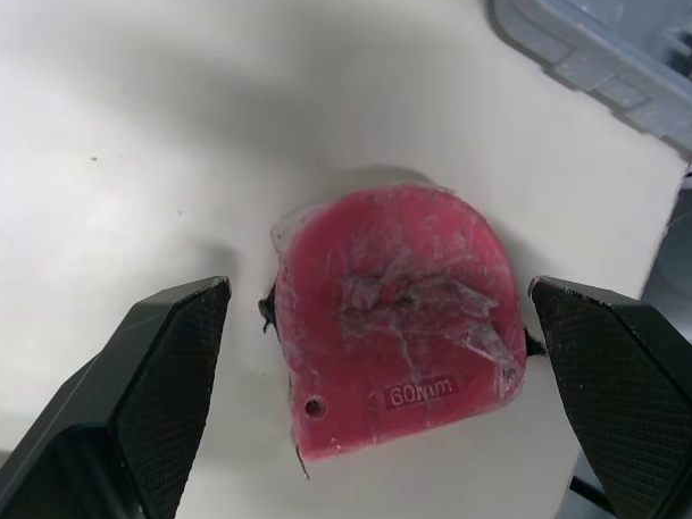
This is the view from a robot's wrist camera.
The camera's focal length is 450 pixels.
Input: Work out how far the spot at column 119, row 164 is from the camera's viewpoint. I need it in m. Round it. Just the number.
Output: 0.11
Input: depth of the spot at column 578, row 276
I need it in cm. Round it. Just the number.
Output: 12
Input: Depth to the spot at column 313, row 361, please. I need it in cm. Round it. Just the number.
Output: 9
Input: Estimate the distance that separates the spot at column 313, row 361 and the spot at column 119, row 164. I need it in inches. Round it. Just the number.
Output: 3
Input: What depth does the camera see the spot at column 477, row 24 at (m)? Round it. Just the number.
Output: 0.13
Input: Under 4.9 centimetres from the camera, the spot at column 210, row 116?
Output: No
